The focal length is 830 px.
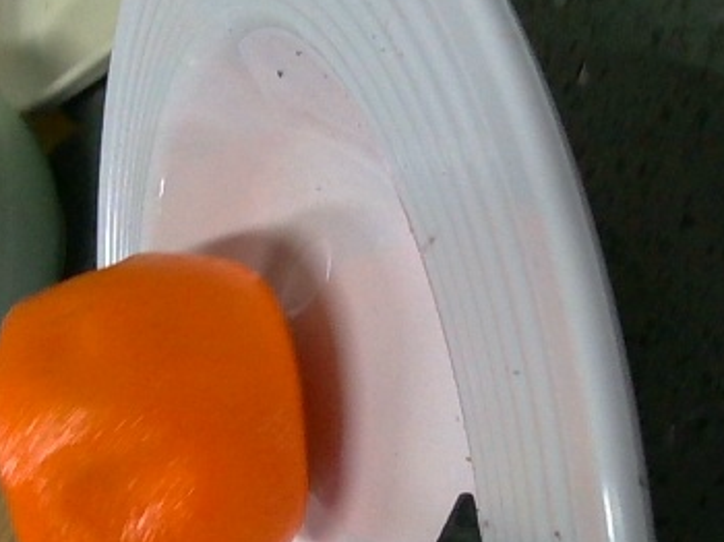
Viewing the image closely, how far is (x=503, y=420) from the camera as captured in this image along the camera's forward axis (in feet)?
0.238

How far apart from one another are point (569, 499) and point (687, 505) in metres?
0.085

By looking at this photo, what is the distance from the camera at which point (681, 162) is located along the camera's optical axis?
14.1cm

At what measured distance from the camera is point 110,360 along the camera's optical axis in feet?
0.492

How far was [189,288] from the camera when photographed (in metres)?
0.161

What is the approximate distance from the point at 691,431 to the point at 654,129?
0.054 metres

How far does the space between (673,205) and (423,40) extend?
79 millimetres

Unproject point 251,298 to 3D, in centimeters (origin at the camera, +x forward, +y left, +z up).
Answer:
(16.4, 2.1, -0.6)

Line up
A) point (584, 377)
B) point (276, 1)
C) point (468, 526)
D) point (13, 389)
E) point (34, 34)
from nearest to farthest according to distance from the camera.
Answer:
1. point (584, 377)
2. point (468, 526)
3. point (276, 1)
4. point (13, 389)
5. point (34, 34)

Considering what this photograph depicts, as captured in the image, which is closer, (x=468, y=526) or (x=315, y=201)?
(x=468, y=526)

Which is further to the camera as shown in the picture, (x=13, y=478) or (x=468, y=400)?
(x=13, y=478)

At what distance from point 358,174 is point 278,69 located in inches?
0.94

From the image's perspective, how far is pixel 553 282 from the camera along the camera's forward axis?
0.063 metres

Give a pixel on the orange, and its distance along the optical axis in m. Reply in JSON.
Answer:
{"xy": [147, 425], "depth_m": 0.147}

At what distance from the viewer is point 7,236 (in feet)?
0.908

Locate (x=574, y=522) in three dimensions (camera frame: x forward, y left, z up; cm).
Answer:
(6.3, -1.7, -2.0)

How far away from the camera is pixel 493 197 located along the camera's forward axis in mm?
70

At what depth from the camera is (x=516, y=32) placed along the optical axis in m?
0.068
